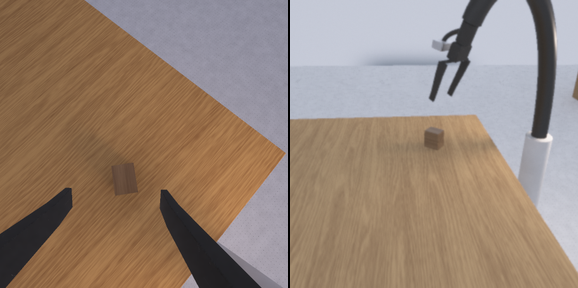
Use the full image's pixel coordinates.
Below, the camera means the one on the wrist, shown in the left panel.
Q: Looking at this photo, what's the depth of the block at <124, 179>? Measure in metres.
A: 0.242 m.
Q: distance from camera to the point at <20, 32>? Measure in metres.
A: 0.379 m.
Q: does the point at <274, 70> sit closer to the lens than the point at <208, 223> does
A: No.
